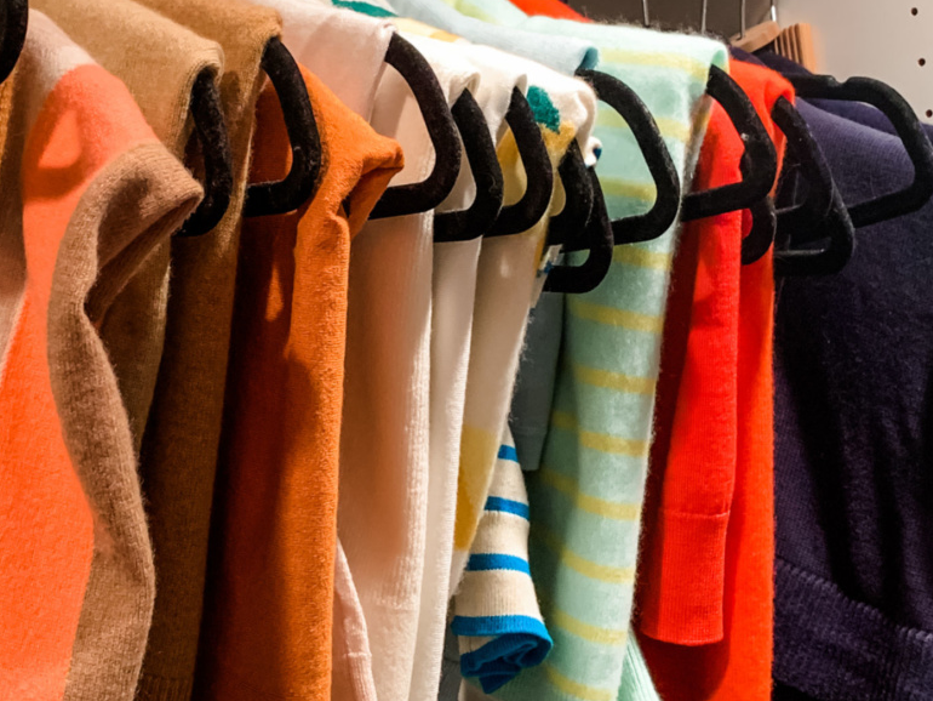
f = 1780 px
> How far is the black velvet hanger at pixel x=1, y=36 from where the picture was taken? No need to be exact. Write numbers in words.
seventy-seven centimetres
